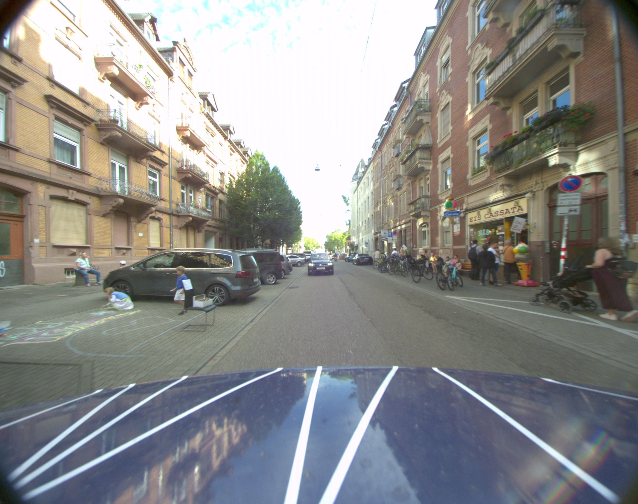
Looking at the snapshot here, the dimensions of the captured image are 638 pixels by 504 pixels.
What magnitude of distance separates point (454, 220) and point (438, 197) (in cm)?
267

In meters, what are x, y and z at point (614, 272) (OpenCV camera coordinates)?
(5.63, 0.35, 4.29)

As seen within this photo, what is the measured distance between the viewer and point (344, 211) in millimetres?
73071

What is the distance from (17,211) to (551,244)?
20871mm

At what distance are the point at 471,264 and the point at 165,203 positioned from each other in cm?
2058

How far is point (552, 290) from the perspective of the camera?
5.26m

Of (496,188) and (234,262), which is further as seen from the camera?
(496,188)

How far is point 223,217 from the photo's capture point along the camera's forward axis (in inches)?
1082

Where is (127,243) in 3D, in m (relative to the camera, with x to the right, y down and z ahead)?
(-12.04, -0.70, 13.99)

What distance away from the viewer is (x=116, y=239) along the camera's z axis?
13293 millimetres

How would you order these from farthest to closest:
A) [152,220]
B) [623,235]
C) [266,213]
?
1. [266,213]
2. [152,220]
3. [623,235]

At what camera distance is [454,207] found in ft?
41.1

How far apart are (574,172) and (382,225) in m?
22.7

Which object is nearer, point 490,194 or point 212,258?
point 212,258

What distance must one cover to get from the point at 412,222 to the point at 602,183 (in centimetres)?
1325

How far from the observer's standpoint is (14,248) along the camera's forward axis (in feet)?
29.4

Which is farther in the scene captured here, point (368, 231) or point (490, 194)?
point (368, 231)

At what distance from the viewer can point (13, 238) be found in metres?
8.95

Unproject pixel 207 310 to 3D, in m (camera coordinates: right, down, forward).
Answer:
(-2.35, 1.17, 4.66)

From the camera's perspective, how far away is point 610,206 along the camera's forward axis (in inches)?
242

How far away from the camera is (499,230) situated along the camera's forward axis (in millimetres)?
10069

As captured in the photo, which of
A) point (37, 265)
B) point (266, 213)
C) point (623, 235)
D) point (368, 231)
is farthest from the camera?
point (368, 231)

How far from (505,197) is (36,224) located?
19985mm
